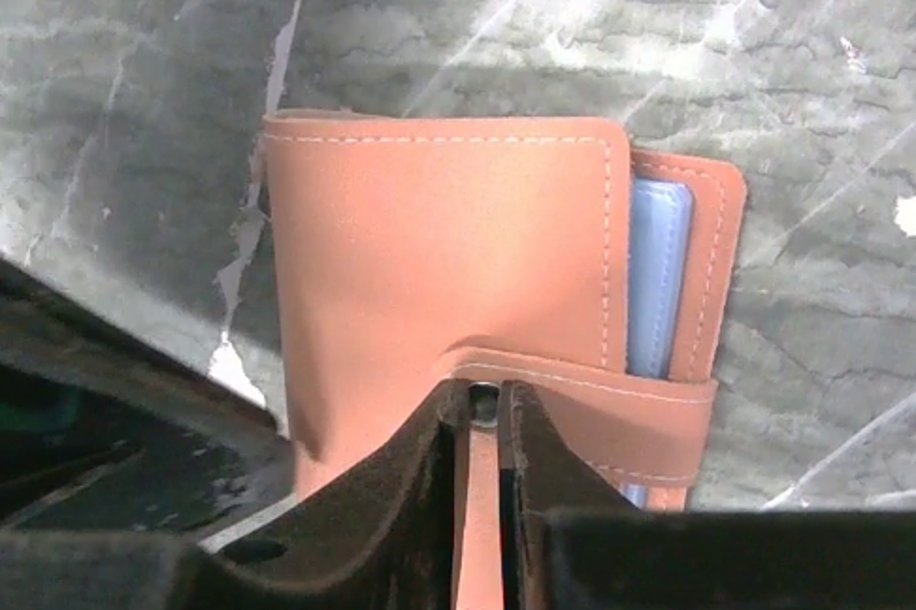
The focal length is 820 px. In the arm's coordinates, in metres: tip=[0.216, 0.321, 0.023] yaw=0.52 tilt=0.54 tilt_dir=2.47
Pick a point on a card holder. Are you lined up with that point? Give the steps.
Card holder: pixel (449, 219)
Going straight down, the gripper lands at: (489, 395)
Offset right in the image ≈ -0.007 m
Offset up in the image ≈ 0.033 m
Image right, in the arm's axes = (cos(yaw), sin(yaw)) = (cos(0.52), sin(0.52)) = (0.868, 0.497)
Image up, in the arm's axes = (-sin(yaw), cos(yaw)) = (-0.497, 0.868)
Move = offset right × image right + offset up × image up = -0.007 × (0.868, 0.497) + 0.033 × (-0.497, 0.868) = (-0.022, 0.025) m
Target = tip + move = (0.216, 0.321) + (-0.022, 0.025) = (0.194, 0.346) m
Length of the move = √((-0.022)² + 0.025²) = 0.033 m
Lined up (within 0.02 m)? 0.033 ≥ 0.02, so no
